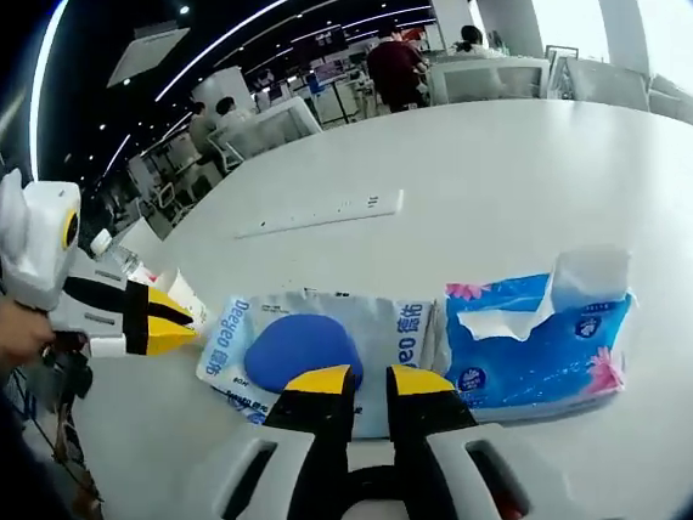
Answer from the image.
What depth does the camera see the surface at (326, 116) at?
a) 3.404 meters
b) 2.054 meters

a) 3.404 meters

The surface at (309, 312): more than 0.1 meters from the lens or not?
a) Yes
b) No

a) Yes

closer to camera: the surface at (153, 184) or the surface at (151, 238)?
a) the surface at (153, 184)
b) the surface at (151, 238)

b) the surface at (151, 238)

